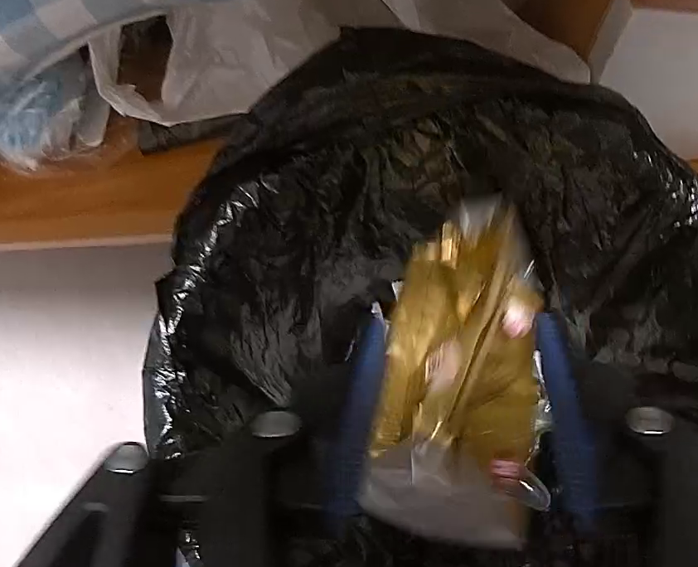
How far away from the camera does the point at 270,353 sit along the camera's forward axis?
283 millimetres

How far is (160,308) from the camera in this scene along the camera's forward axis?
210 mm

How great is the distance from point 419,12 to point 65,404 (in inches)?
20.40

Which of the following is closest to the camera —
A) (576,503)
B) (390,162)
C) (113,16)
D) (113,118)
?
(576,503)

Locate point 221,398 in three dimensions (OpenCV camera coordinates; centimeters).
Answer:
(-6.2, 5.6, 23.7)

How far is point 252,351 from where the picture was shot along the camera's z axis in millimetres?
262

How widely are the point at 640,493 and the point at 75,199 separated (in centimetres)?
38.8

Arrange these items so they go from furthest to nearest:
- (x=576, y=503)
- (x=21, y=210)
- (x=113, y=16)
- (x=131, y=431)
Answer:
(x=131, y=431) > (x=21, y=210) > (x=113, y=16) > (x=576, y=503)

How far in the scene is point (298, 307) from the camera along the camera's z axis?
29.2 centimetres

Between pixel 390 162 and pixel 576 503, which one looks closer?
pixel 576 503

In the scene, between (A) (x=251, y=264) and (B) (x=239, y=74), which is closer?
(A) (x=251, y=264)

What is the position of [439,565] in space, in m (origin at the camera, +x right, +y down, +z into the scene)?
(0.043, 0.164, 0.260)

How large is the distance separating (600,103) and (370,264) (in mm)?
167

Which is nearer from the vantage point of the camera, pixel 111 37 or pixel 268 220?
pixel 268 220

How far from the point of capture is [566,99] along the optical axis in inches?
7.30

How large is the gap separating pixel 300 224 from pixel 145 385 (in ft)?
0.346

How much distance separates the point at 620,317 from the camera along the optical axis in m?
0.277

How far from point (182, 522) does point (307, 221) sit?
0.180 metres

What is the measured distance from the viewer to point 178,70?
278mm

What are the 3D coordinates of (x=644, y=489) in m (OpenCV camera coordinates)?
(0.043, 0.034, 0.064)

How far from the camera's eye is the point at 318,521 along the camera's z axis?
2.93 inches

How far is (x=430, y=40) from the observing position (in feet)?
0.585

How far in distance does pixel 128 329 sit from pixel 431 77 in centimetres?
42.5
